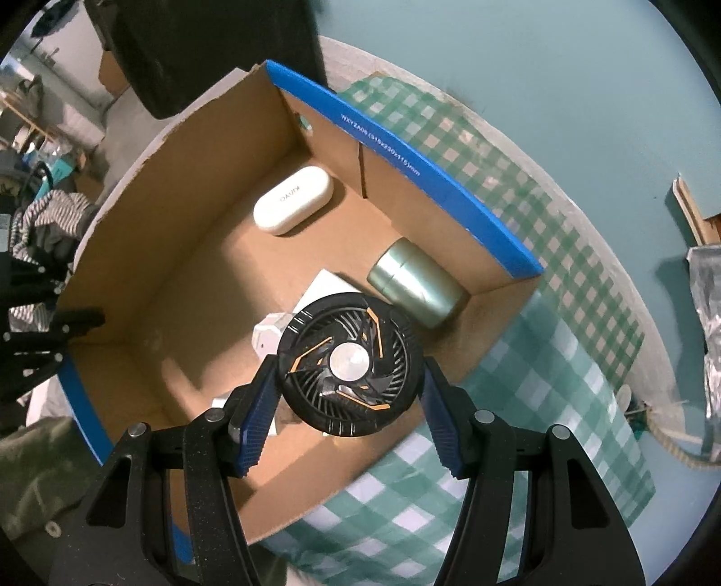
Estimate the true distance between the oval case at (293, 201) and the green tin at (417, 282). 4.6 in
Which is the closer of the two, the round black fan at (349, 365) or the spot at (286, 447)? the round black fan at (349, 365)
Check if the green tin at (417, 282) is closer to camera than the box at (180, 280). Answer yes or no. yes
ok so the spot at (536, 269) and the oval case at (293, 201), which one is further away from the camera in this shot the oval case at (293, 201)
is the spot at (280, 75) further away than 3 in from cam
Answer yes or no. yes
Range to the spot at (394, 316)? 4.2 in
